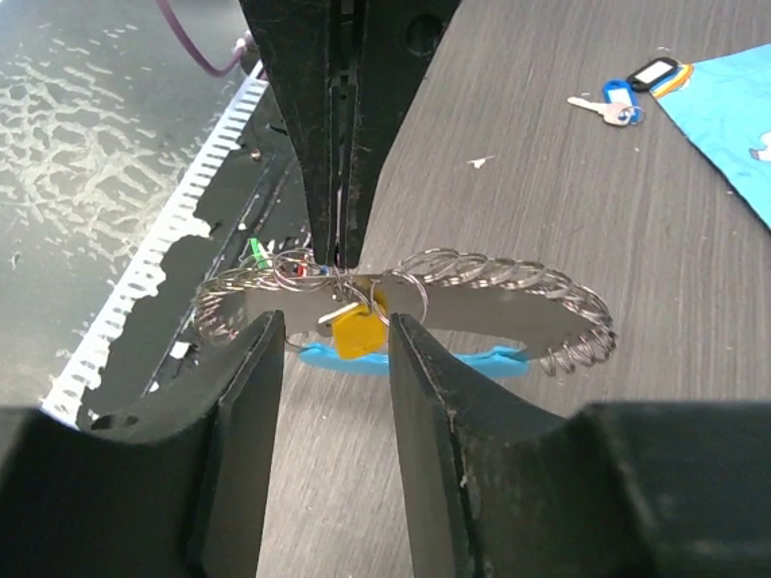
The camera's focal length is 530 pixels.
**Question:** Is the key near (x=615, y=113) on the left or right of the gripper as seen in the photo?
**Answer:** right

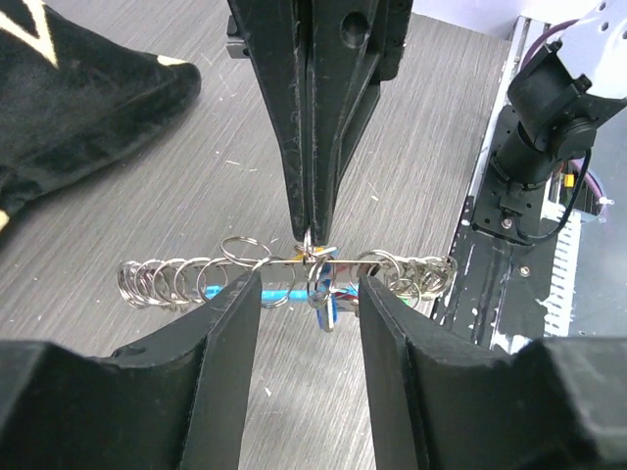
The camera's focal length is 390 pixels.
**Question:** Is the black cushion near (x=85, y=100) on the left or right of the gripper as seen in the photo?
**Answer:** left

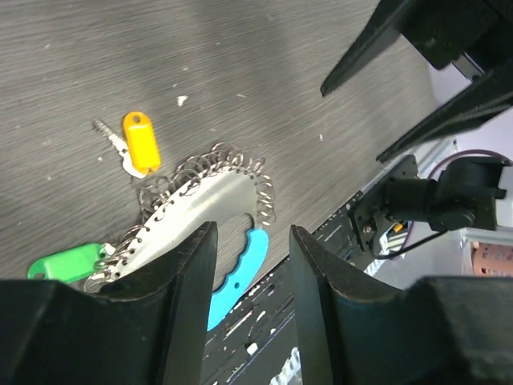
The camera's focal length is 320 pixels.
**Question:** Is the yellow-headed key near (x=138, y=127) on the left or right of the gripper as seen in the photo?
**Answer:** left

